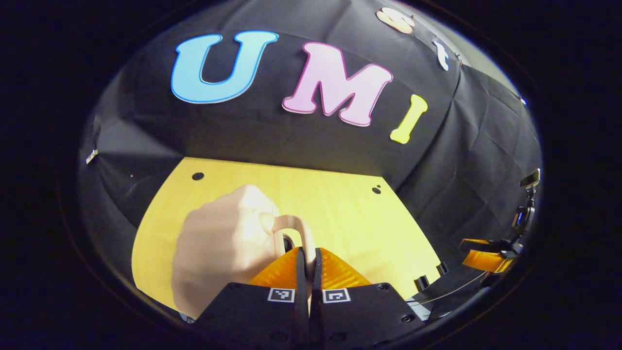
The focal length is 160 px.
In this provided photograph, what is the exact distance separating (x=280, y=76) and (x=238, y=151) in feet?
1.252

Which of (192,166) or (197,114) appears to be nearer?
(197,114)

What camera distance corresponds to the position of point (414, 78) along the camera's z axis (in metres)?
0.425

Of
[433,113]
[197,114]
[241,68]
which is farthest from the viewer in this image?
[433,113]

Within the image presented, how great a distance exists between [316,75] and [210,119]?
1.367 ft

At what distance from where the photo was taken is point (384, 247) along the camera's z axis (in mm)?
543

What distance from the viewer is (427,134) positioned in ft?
2.192

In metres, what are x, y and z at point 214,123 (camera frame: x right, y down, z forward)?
(-0.381, -0.237, 0.473)

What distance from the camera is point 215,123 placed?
0.477 meters

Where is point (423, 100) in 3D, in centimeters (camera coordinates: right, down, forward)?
(51.1, -41.1, 50.9)

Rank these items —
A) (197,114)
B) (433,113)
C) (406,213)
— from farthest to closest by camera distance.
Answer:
(406,213)
(433,113)
(197,114)

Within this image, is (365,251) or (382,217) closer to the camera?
(365,251)

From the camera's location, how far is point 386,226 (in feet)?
2.102

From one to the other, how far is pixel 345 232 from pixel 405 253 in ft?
1.037

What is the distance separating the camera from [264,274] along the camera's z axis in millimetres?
83

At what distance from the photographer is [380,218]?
26.49 inches

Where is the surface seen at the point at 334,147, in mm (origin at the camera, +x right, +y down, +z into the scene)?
(83, -145, 639)

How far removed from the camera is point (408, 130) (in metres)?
0.628

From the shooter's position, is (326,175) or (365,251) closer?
(365,251)

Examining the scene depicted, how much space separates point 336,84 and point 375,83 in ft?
0.501

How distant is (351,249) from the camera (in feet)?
1.652

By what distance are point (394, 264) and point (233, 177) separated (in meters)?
0.798

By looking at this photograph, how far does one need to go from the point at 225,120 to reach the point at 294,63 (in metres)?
0.333
